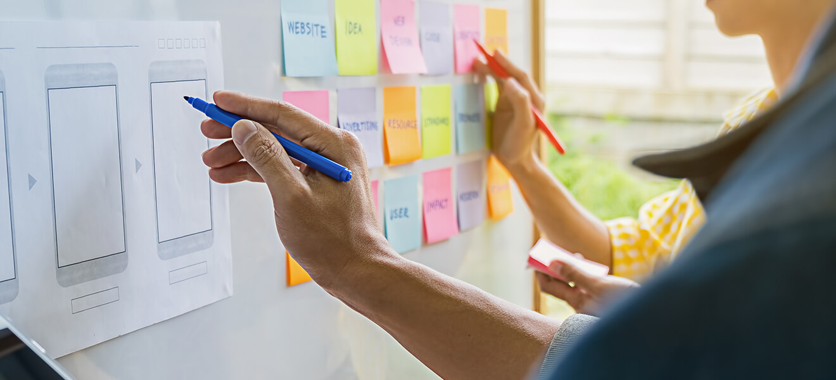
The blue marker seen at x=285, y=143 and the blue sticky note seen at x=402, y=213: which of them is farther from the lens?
the blue sticky note

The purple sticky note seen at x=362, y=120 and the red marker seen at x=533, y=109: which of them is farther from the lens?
the red marker

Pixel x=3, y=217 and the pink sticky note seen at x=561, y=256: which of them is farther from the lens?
the pink sticky note seen at x=561, y=256

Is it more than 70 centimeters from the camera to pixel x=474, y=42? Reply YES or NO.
YES

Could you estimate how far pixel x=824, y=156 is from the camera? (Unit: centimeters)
approximately 35.7 centimeters

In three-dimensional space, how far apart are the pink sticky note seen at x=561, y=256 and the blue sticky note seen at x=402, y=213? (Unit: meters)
approximately 0.243 meters

